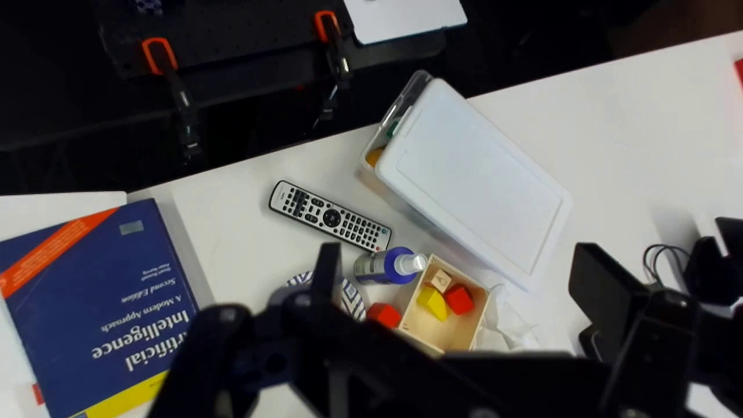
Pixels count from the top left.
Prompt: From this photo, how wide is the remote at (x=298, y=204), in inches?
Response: Around 1.9 in

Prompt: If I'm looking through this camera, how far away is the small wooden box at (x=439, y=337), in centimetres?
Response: Around 75.2 cm

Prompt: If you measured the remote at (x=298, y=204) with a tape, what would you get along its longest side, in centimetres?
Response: Around 21.1 cm

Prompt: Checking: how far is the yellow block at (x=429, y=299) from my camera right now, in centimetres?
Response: Around 73.9 cm

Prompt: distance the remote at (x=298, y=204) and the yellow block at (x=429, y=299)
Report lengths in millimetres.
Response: Around 280 mm

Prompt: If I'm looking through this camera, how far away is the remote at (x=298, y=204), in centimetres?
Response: Around 67.5 cm

